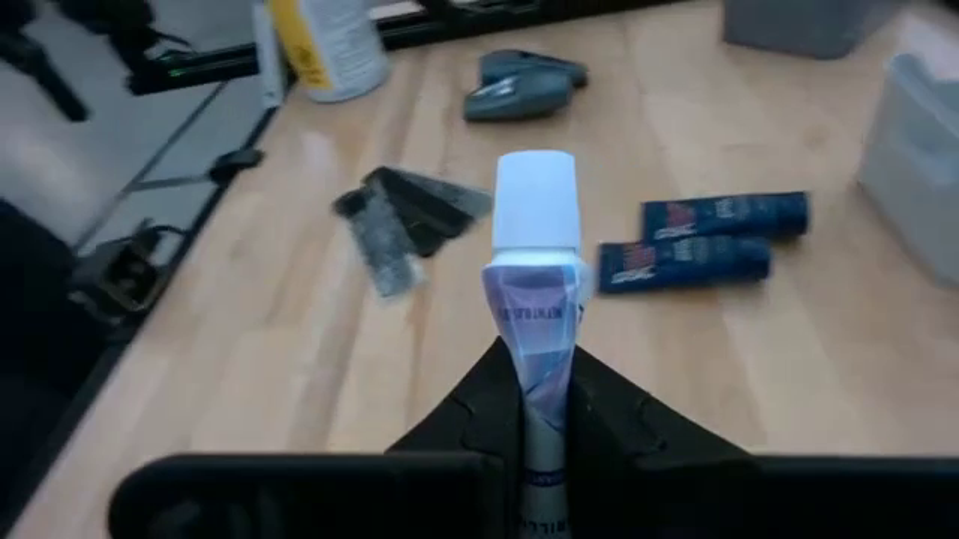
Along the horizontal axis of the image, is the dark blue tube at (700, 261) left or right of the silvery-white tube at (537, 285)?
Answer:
right
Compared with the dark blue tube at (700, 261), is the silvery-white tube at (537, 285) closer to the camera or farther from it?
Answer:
closer
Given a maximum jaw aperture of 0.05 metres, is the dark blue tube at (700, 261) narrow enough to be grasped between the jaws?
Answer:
yes
